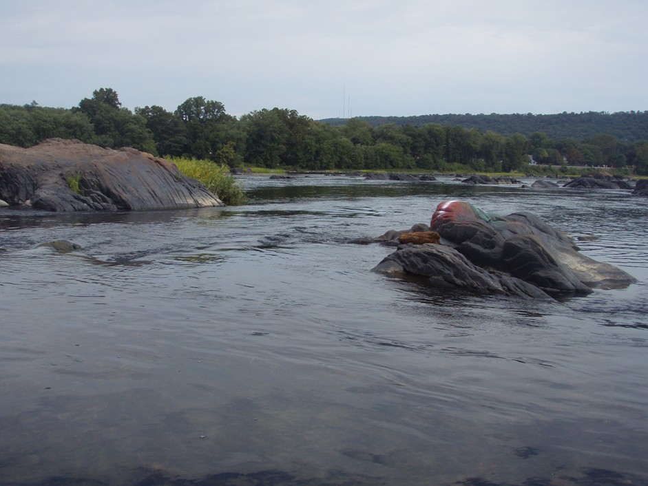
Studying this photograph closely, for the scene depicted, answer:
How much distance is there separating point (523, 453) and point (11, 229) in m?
17.3

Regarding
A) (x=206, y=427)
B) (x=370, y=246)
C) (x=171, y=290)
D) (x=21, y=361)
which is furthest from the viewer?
(x=370, y=246)

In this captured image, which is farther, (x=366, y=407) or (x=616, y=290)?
(x=616, y=290)

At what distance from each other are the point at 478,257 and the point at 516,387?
24.9 ft

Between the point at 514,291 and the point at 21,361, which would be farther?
the point at 514,291

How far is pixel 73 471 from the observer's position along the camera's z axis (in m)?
4.22

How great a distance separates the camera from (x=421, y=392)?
19.5 ft

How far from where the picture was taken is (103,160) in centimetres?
2714

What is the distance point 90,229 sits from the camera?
61.8 ft

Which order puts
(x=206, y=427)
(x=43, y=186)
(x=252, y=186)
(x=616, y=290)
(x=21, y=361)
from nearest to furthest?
(x=206, y=427) → (x=21, y=361) → (x=616, y=290) → (x=43, y=186) → (x=252, y=186)

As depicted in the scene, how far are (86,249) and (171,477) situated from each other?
1161cm

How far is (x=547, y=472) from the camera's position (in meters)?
4.47

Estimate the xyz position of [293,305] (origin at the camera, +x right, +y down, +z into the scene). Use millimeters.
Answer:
(-487, 1014, 9664)

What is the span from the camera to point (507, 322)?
364 inches

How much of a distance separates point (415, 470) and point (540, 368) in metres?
3.13

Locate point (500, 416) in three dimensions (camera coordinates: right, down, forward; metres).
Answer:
(1.60, 1.57, 5.44)

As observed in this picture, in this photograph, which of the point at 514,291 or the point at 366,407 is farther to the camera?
the point at 514,291

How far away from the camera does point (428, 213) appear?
29.8 metres

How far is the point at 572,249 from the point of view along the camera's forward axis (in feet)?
49.1

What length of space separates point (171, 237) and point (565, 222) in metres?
17.9

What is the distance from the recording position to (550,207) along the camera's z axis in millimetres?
36351

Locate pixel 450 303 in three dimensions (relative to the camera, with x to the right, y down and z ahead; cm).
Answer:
(220, 106, 1044)

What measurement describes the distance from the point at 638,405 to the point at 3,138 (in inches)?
3334
